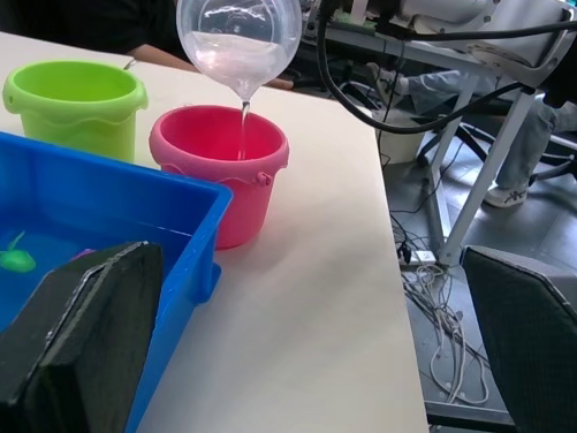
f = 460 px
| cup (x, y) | (241, 20) |
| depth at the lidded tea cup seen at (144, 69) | no lidded tea cup in this image |
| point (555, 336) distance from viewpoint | 6.4 centimetres |
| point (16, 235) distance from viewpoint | 32.4 centimetres |
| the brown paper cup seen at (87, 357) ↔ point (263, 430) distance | not in this picture |
